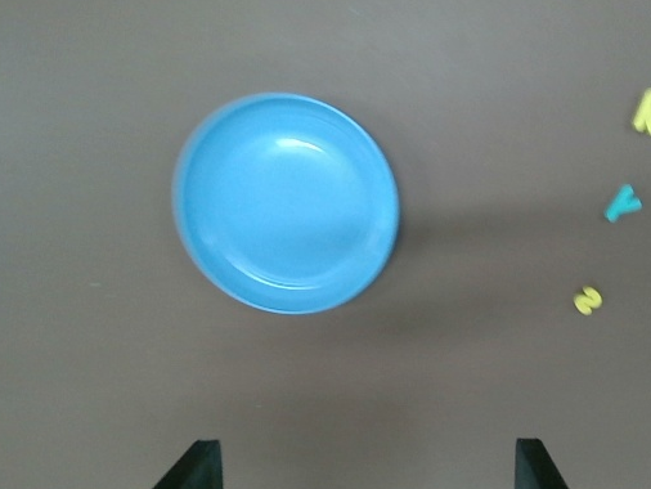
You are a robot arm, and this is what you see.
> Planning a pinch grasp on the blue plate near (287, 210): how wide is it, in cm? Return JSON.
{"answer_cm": 20.0}
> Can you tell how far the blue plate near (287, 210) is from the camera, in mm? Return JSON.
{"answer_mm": 464}
